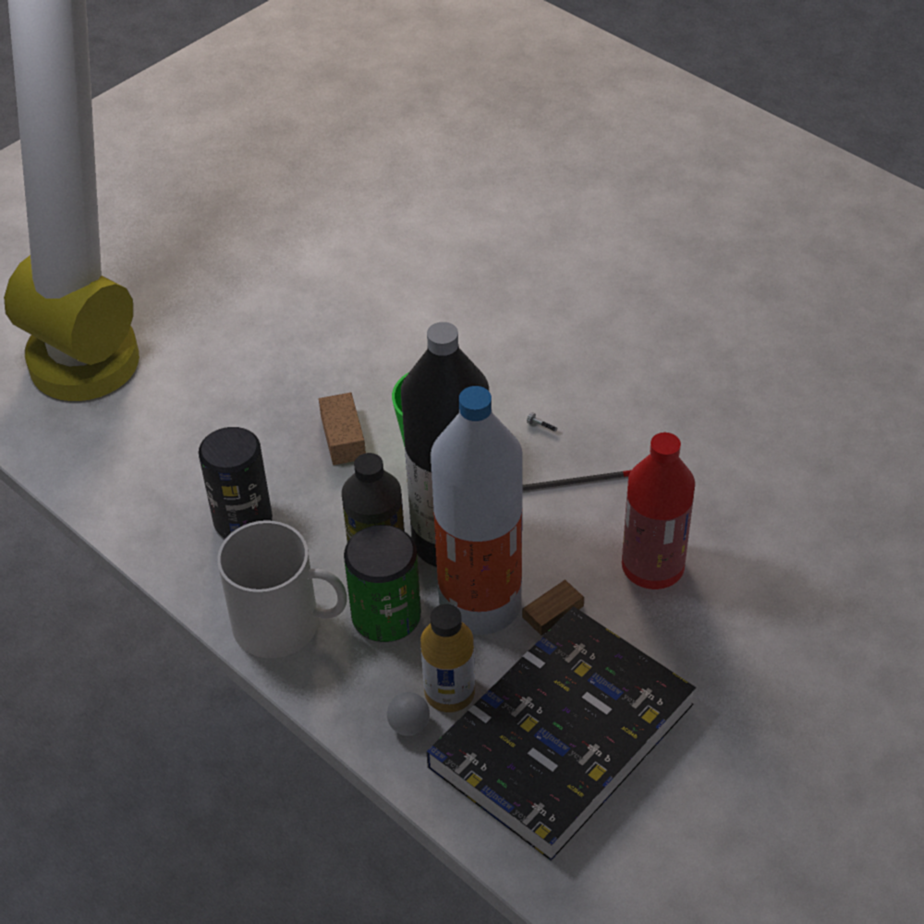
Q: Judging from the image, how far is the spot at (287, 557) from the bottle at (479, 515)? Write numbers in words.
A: Twenty-five centimetres.
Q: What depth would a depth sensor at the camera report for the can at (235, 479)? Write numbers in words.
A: One hundred seventy-one centimetres.
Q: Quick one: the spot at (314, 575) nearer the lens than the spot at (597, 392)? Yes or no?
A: Yes.
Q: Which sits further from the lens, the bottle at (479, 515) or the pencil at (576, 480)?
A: The pencil.
